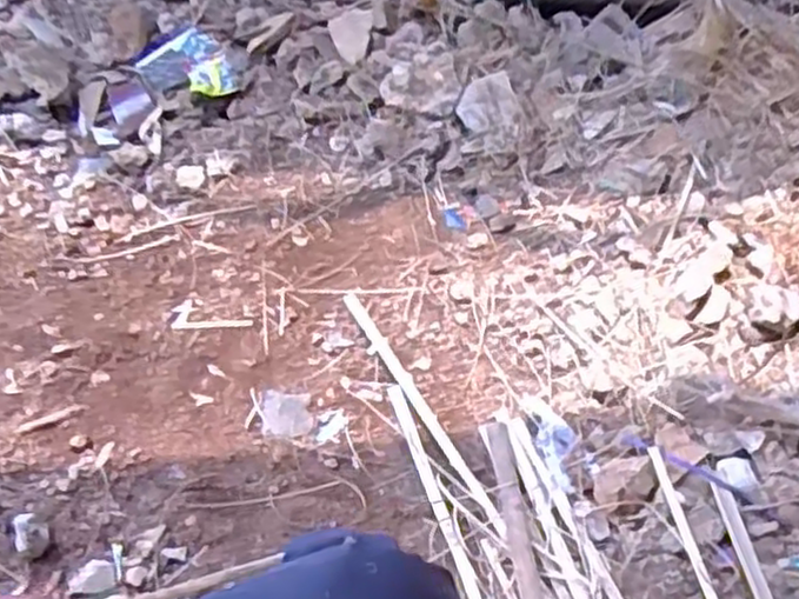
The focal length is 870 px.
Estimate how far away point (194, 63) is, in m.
1.397
